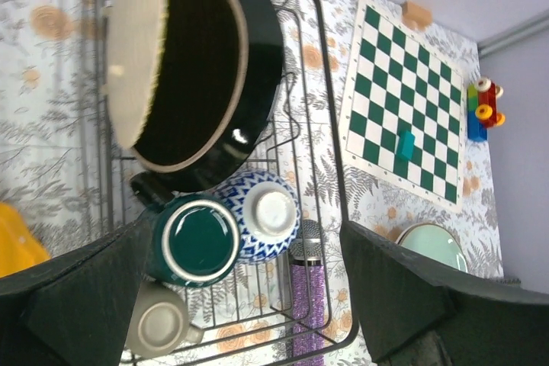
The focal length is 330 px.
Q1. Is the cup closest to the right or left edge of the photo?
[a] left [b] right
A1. [a]

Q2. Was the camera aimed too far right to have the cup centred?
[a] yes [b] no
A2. [a]

